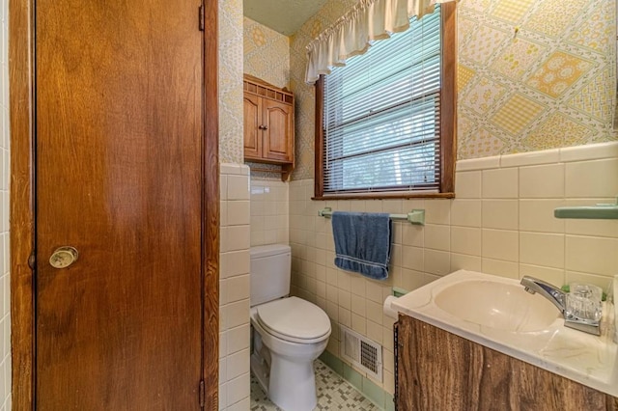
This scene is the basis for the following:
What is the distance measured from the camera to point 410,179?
137cm

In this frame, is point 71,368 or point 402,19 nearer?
point 71,368

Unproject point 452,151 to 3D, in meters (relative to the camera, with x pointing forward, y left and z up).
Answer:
(1.15, -0.66, 0.25)

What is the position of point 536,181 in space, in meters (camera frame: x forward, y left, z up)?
(0.93, -0.85, 0.09)

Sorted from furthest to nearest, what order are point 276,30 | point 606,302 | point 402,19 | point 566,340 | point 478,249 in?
point 276,30 → point 402,19 → point 478,249 → point 606,302 → point 566,340

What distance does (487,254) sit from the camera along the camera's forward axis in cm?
105

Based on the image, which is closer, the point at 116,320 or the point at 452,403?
the point at 452,403

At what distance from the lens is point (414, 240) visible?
1304mm

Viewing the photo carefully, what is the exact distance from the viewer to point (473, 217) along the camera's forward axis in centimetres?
109

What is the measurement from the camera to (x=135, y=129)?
0.88m

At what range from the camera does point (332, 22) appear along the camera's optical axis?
1746mm

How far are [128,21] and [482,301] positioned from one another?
1.65 meters

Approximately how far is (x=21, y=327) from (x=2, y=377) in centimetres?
15

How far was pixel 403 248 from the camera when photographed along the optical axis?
4.45 ft

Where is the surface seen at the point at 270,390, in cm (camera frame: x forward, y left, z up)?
(147, 23, -109)

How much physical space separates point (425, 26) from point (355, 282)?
1.49 metres

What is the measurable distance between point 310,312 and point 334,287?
26 centimetres

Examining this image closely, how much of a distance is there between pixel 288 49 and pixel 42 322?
2281mm

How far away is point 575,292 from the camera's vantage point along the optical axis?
758mm

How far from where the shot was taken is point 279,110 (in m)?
1.95

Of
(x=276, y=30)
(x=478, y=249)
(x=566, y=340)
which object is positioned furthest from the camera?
(x=276, y=30)

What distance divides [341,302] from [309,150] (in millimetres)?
1149

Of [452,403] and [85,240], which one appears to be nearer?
[452,403]
